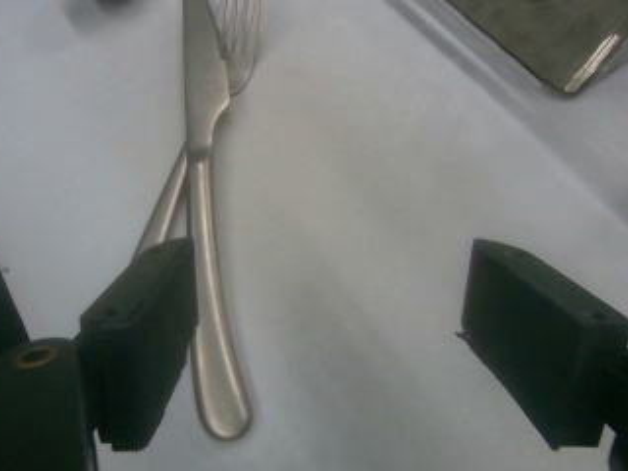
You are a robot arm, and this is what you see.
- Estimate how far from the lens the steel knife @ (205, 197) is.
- 177 mm.
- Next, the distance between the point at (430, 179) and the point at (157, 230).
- 118 mm.
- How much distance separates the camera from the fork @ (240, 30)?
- 221 mm.
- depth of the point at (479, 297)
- 96 mm.
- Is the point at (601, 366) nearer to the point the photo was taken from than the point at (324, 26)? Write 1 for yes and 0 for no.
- 1
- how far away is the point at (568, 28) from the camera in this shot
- 184 mm.
